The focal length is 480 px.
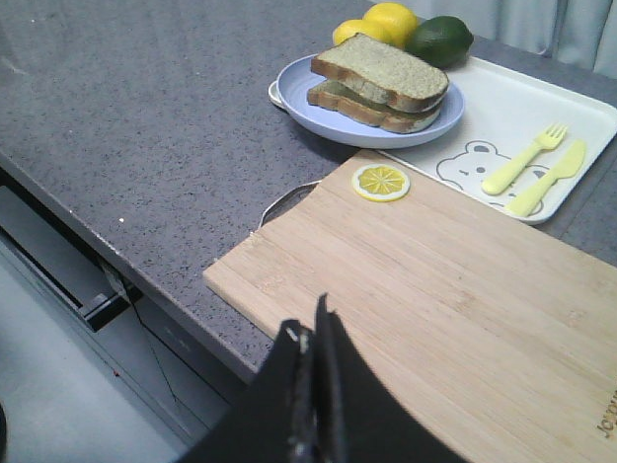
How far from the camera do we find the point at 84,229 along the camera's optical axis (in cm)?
48.8

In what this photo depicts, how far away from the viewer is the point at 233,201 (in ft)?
1.65

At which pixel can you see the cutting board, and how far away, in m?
(454, 292), 0.404 m

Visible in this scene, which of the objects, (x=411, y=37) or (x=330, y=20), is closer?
(x=411, y=37)

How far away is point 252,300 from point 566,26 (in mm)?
599

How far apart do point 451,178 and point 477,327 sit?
0.645 ft

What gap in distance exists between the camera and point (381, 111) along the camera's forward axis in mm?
547

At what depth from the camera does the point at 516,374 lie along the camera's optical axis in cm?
35.3

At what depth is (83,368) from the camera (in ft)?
4.28

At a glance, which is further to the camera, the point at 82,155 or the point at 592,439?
the point at 82,155

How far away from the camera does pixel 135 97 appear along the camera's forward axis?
0.64 meters

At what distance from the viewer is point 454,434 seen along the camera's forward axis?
32.4 centimetres

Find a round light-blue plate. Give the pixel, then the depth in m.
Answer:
(296, 95), 0.596 m

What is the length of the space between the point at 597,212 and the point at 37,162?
1.969ft

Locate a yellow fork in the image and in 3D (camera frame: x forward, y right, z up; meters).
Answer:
[523, 159], at (0.532, 0.233, 0.078)

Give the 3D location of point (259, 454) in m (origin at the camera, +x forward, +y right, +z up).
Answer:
(0.064, -0.006, -0.029)

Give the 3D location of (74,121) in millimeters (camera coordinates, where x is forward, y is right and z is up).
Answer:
(603, -291, 136)

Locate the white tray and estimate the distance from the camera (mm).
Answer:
(503, 105), 623 mm

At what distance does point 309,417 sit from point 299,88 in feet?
1.83

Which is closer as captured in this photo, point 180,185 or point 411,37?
point 180,185

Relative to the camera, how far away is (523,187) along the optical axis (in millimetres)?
511
